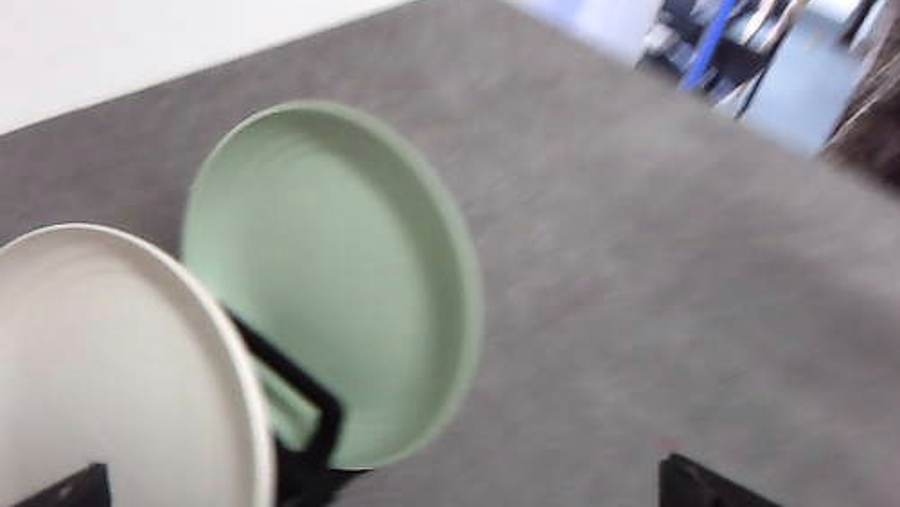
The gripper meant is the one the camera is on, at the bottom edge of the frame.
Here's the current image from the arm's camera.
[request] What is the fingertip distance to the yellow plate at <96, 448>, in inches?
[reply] 11.6 in
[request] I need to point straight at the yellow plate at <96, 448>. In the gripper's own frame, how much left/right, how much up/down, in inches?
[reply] left 5.5 in, down 4.8 in
